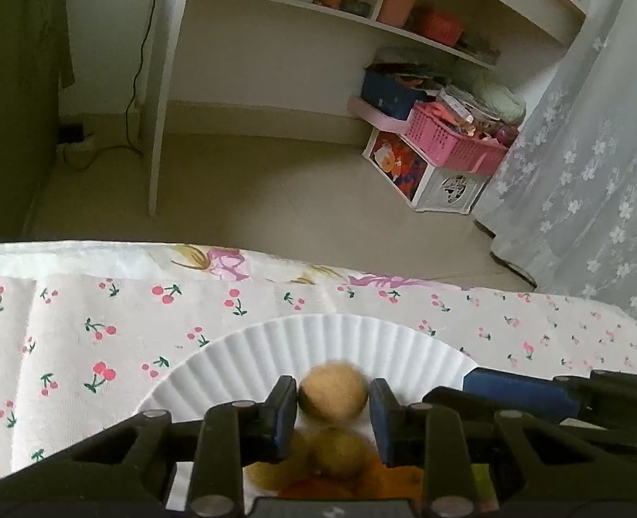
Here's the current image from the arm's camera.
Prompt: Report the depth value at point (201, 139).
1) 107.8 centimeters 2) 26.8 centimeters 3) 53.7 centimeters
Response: 1

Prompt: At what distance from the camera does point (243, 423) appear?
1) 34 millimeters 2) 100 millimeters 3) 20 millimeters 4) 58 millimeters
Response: 2

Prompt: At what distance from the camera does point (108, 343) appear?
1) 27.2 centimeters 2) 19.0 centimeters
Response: 2

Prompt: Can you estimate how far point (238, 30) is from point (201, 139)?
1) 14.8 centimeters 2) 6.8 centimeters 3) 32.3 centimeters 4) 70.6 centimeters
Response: 3

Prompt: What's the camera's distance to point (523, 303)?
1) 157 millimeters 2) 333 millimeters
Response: 2

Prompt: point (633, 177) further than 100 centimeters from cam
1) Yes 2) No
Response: 2

